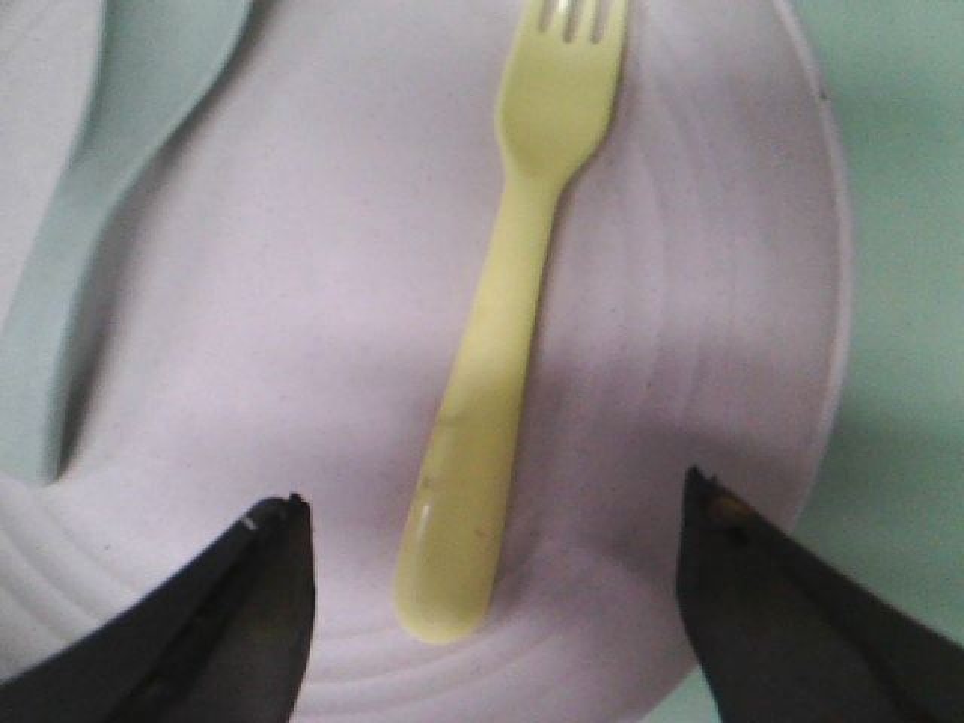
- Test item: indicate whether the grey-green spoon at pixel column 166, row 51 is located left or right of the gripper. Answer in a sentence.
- Measured against the claw, the grey-green spoon at pixel column 166, row 51 lies left.
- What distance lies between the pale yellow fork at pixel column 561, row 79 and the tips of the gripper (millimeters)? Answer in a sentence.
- The straight-line distance between the gripper tips and the pale yellow fork at pixel column 561, row 79 is 105 mm.
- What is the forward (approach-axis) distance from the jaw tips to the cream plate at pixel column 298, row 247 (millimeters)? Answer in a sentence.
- Along where the gripper points, the separation between its tips and the cream plate at pixel column 298, row 247 is 74 mm.
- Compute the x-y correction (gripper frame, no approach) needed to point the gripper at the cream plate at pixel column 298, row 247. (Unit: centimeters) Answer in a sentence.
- The sideways and vertical offset from the gripper's axis to the cream plate at pixel column 298, row 247 is 4.6 cm left and 3.1 cm up.
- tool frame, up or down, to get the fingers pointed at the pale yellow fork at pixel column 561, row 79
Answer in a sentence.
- In the gripper frame, pointing straight at the pale yellow fork at pixel column 561, row 79 requires the gripper to move up.
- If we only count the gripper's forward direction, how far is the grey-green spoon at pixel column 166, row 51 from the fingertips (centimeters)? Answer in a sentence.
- Looking down the gripper's axis, the fingertips are behind the grey-green spoon at pixel column 166, row 51 by 8.9 cm.
